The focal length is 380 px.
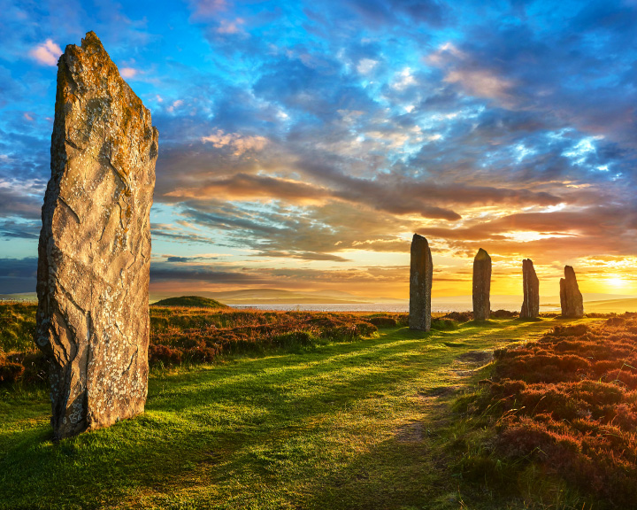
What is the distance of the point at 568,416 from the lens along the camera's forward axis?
673 centimetres

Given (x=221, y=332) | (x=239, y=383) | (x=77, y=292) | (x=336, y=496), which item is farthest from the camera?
(x=221, y=332)

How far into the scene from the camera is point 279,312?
32.1m

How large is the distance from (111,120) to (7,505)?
6359 millimetres

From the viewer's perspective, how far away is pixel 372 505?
516 centimetres

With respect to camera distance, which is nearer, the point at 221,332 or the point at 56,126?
the point at 56,126

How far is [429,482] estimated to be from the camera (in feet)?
18.4

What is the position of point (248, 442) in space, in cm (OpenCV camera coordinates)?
(-132, 350, 715)

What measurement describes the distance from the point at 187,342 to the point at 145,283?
6912mm

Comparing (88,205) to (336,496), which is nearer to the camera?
(336,496)

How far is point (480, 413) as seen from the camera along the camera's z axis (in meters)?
7.64

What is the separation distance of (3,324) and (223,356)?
11234mm

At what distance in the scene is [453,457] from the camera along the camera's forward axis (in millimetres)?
6203

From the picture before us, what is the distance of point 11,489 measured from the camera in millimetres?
5562

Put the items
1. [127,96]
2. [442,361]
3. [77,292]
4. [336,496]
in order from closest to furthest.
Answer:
[336,496] < [77,292] < [127,96] < [442,361]

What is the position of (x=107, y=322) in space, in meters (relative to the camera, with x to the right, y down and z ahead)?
(-3.94, 1.26, 7.12)

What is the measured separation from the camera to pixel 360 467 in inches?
242

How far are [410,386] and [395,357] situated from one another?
4054mm

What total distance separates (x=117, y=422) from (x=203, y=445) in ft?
5.85

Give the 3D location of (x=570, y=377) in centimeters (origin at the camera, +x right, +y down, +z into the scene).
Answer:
(606, 295, 920)

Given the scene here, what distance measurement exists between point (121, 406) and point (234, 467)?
283 centimetres

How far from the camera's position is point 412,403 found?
944 cm

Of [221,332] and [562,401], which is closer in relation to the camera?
[562,401]
